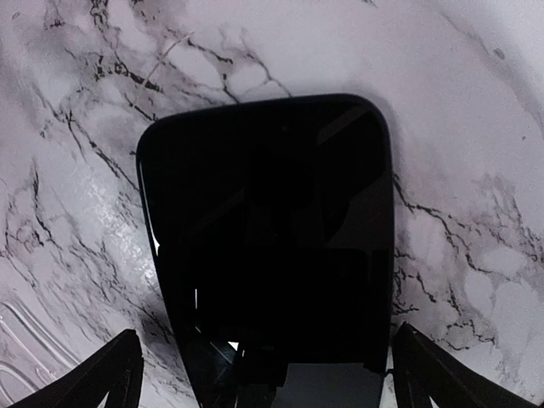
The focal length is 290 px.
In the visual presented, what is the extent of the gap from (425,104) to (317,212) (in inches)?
2.00

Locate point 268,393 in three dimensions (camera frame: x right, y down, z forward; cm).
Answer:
(0.1, 7.1, 9.3)

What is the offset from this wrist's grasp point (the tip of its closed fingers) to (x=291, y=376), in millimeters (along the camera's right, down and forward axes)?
(8, 10, -3)

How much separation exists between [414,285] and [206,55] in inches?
4.04

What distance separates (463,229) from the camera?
0.288 ft

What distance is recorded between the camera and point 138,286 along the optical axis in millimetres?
94

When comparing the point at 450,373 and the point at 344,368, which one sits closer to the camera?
the point at 450,373

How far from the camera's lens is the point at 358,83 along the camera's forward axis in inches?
3.20

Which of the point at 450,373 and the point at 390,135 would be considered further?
the point at 390,135

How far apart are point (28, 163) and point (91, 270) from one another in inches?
1.95

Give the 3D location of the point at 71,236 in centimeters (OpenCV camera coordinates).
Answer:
(-7.1, 1.3, 9.2)

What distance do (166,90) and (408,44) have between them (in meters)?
0.08

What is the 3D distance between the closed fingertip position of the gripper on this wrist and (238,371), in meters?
0.01

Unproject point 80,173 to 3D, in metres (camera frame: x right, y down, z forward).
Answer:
(-0.064, -0.010, 0.088)

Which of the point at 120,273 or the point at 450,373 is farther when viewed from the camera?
the point at 120,273

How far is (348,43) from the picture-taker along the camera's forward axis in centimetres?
7.9

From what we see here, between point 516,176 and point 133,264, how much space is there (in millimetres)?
146

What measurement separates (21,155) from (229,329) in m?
0.10

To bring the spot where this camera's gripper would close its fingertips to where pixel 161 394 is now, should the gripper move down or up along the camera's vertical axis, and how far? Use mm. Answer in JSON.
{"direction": "down", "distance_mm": 32}

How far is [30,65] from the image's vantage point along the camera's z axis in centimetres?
8.1

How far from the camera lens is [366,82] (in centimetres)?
8.1

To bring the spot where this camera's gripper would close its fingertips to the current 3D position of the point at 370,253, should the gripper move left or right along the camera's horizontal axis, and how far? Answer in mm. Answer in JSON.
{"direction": "right", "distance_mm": 29}

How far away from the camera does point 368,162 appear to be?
0.247 feet

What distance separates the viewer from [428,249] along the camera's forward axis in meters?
0.09

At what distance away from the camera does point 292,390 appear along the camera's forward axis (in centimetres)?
9.2
